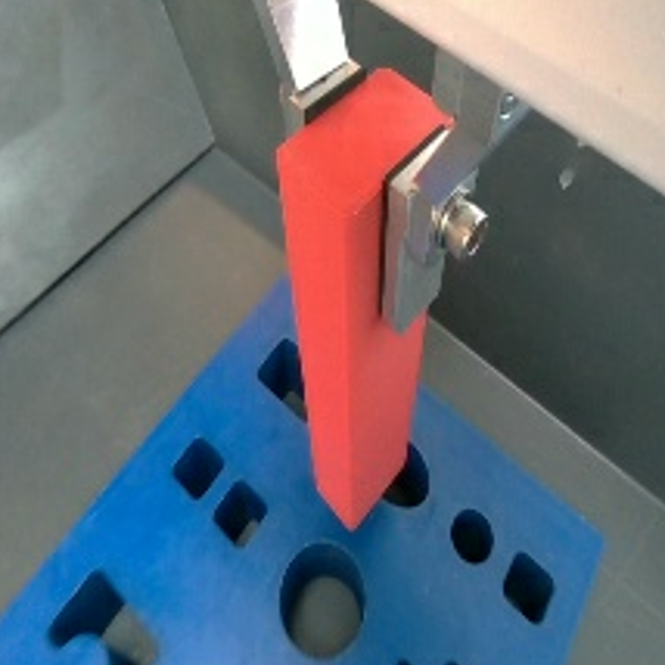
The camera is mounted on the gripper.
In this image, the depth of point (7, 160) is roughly 38.0cm.
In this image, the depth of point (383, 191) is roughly 11.8cm.
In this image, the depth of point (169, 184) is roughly 44.9cm.
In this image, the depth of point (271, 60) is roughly 38.9cm.
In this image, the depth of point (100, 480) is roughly 32.3cm.
